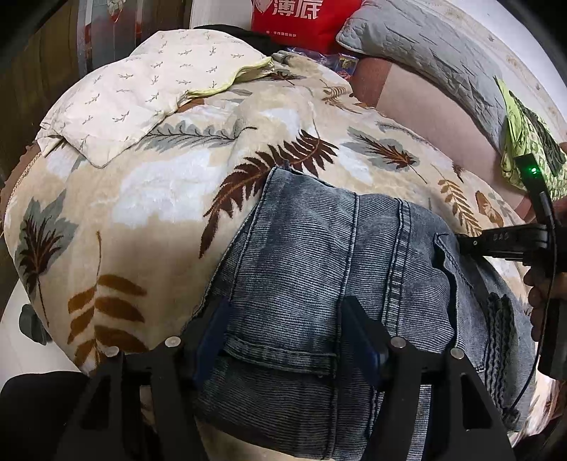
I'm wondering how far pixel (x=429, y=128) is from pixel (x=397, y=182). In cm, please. 41.6 cm
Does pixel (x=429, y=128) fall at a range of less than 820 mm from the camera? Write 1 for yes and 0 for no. 1
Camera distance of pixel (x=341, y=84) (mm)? Depth: 448 mm.
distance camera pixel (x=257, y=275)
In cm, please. About 11.3 cm.
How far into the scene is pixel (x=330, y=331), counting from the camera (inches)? It's roughly 3.8 in from the lens.
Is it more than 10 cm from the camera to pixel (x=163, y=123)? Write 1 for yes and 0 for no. 1
